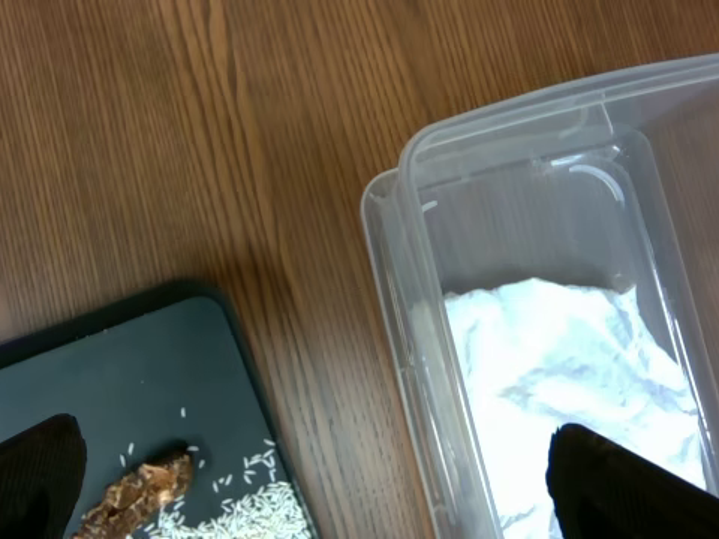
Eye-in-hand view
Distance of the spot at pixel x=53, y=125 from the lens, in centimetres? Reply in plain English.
27.3cm or so.
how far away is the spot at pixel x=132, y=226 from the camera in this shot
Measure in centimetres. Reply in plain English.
I'd say 27.7cm.
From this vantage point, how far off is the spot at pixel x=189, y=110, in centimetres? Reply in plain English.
The camera is 28.7cm from the spot at pixel x=189, y=110.
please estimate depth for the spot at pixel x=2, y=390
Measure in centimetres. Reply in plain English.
Its depth is about 25.6cm.
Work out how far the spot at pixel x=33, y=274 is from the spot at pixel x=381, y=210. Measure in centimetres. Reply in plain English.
Roughly 20.8cm in a straight line.
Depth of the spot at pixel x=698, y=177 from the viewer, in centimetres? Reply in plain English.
Close to 28.8cm.
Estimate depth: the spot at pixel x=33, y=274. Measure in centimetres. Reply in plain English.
About 26.6cm from the camera.
